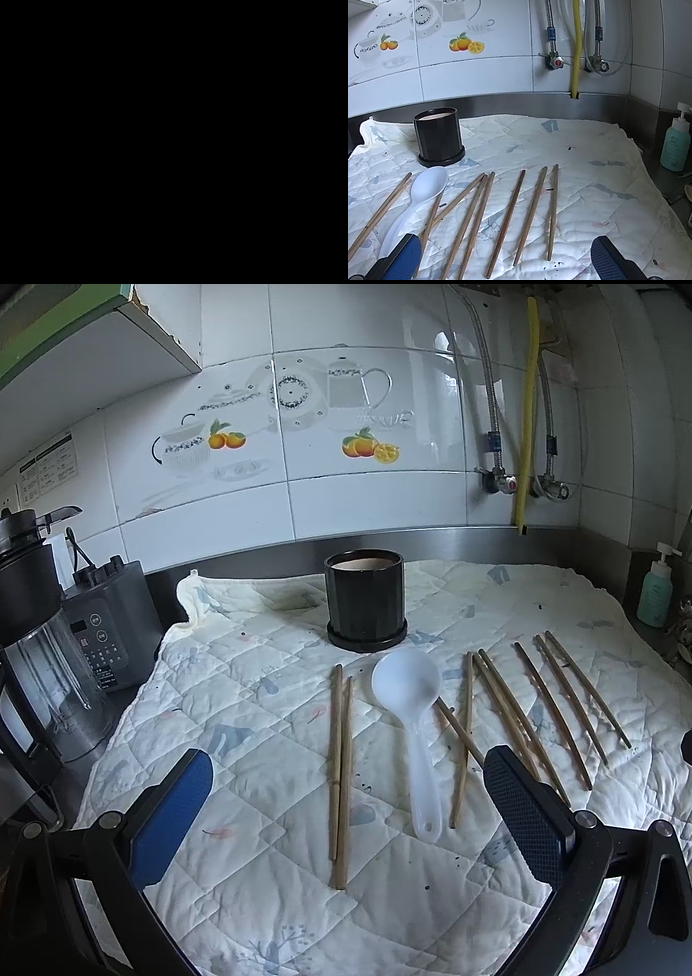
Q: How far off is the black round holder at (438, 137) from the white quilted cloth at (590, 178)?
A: About 31.8cm.
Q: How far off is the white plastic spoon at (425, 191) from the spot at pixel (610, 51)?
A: About 64.2cm.
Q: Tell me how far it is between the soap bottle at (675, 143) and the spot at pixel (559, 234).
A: About 37.0cm.
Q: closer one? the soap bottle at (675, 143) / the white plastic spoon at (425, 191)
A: The white plastic spoon.
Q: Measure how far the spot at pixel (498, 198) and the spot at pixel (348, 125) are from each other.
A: About 61.2cm.
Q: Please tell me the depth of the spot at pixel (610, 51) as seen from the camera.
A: About 59.5cm.
